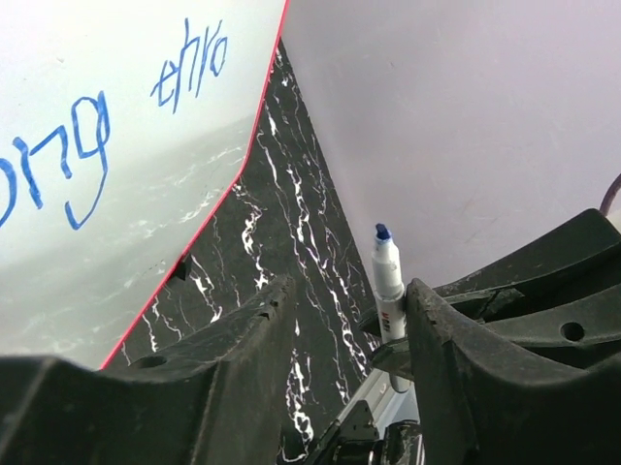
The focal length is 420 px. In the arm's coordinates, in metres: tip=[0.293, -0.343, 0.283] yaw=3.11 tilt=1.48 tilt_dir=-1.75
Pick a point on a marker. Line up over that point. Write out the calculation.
Marker: at (389, 290)
Going straight down, the gripper lands at: (74, 352)
Gap right in the image ≈ -0.006 m (measured parallel to the ground, though from here the point appears right of the landing spot)
Gap up in the image ≈ -0.007 m (measured parallel to the ground, though from here the point appears above the landing spot)
Image right, in the arm's axes = (cos(yaw), sin(yaw)) = (cos(3.11), sin(3.11)) = (-1.000, 0.032)
Image up, in the arm's axes = (-sin(yaw), cos(yaw)) = (-0.032, -1.000)
Move = gap right * image right + gap up * image up = -0.006 * (-1.000, 0.032) + (-0.007) * (-0.032, -1.000) = (0.006, 0.007) m
Goal = tip + move = (0.293, -0.343) + (0.006, 0.007) = (0.299, -0.336) m
Length of the move = sqrt(0.006^2 + 0.007^2) = 0.009 m
Lined up already (within 0.02 m)? 0.009 < 0.02, so yes
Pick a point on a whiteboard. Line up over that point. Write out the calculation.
Whiteboard: at (107, 87)
Going straight down, the gripper lands at: (74, 352)
Gap right in the image ≈ -0.074 m (measured parallel to the ground, though from here the point appears right of the landing spot)
Gap up in the image ≈ 0.069 m
Image right, in the arm's axes = (cos(yaw), sin(yaw)) = (cos(3.11), sin(3.11)) = (-1.000, 0.032)
Image up, in the arm's axes = (-sin(yaw), cos(yaw)) = (-0.032, -1.000)
Move = gap right * image right + gap up * image up = -0.074 * (-1.000, 0.032) + 0.069 * (-0.032, -1.000) = (0.072, -0.071) m
Goal = tip + move = (0.293, -0.343) + (0.072, -0.071) = (0.365, -0.414) m
Length of the move = sqrt(0.072^2 + (-0.071)^2) = 0.101 m
Lined up already (within 0.02 m)? 0.101 >= 0.02, so no
